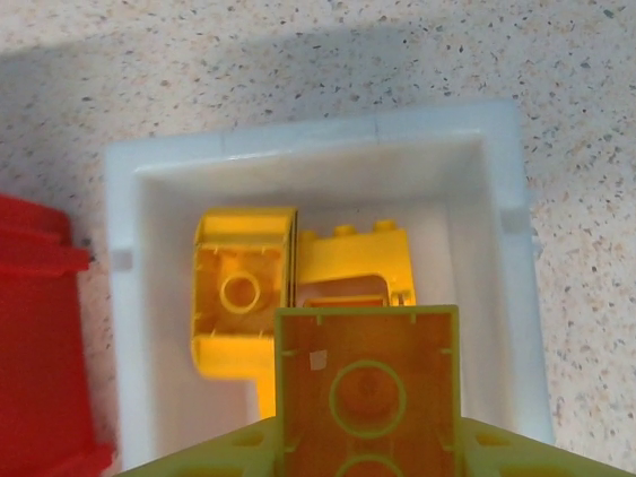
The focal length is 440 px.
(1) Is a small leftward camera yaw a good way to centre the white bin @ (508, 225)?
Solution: no
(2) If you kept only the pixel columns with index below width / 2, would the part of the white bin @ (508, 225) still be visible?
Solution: no
